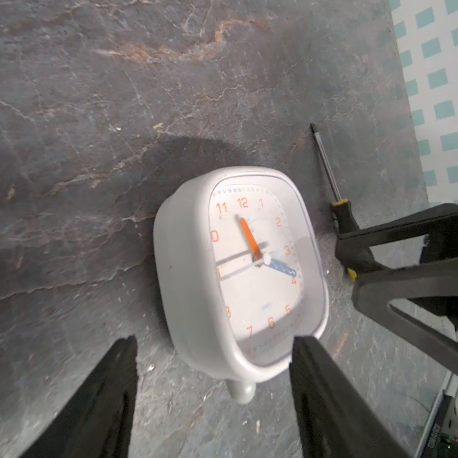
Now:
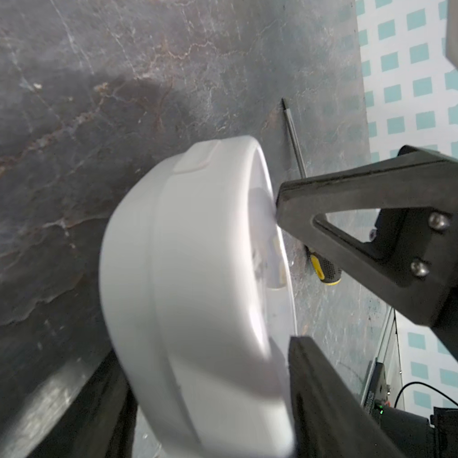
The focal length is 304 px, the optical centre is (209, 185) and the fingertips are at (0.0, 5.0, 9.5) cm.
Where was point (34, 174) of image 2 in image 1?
[116, 185]
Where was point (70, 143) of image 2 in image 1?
[138, 165]
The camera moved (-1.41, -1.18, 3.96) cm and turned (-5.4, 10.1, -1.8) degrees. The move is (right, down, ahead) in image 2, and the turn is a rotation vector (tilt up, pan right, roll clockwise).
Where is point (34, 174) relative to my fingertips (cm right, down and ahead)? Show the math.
In image 1: (116, 185)
Lens distortion: small
Corrected for the turn = (116, 185) rotated by (5.4, -10.1, 1.8) degrees = (53, 151)
Disparity in y = 151 - 174 = -23 px
Pixels from centre = 151 - 185 = -34 px
Depth = (focal length × move down - pixels from centre × move ahead) / disparity = (304 × (-1.18) - (-34) × 3.96) / (-23) = (-358.72 - (-134.64)) / (-23) = -224.08 / (-23) = 9.7 cm
Right of the camera = (x - centre x) × depth / focal length = (34 - 209) × 9.7 / 304 = -5.6 cm
Down from the camera = (y - centre y) × depth / focal length = (174 - 185) × 9.7 / 304 = -0.4 cm
From the fingertips = (right, down, depth) - fingertips = (-5.6, -0.4, 9.7) - (0.0, 5.0, 9.5) = (-5.6, -5.4, 0.2) cm
Between the fingers? no
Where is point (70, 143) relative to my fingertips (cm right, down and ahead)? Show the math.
In image 1: (138, 165)
Lens distortion: small, but non-square pixels can throw off triangulation
Estimated depth ≈ 10.5 cm
Right of the camera = (x - centre x) × depth / focal length = (70 - 209) × 10.5 / 304 = -4.8 cm
Down from the camera = (y - centre y) × depth / focal length = (143 - 185) × 10.5 / 304 = -1.5 cm
From the fingertips = (right, down, depth) - fingertips = (-4.8, -1.5, 10.5) - (0.0, 5.0, 9.5) = (-4.8, -6.5, 1.0) cm
Between the fingers? no
